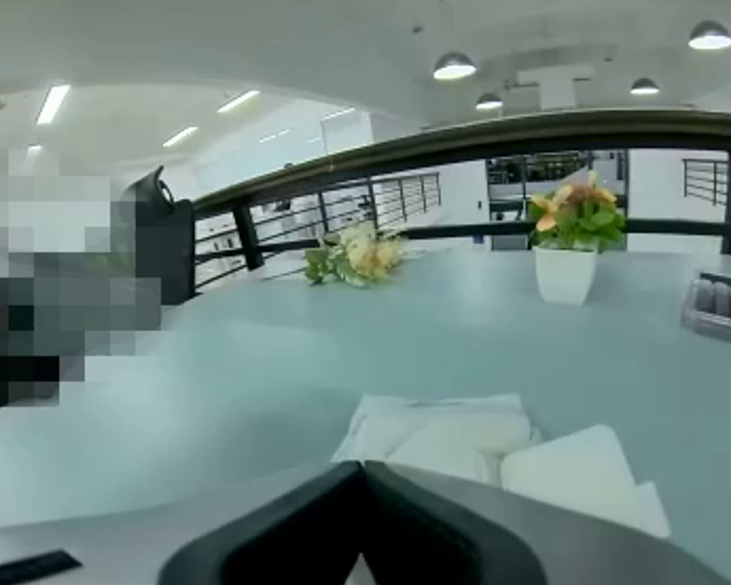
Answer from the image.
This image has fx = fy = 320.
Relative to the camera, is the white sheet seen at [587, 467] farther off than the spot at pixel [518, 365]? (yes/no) no
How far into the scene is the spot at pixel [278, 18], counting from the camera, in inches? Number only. 100.3
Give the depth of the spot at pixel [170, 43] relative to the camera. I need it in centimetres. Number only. 190.7
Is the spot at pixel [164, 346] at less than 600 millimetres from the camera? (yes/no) yes
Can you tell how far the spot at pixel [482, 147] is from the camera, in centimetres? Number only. 63.6
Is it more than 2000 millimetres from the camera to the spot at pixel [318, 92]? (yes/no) yes
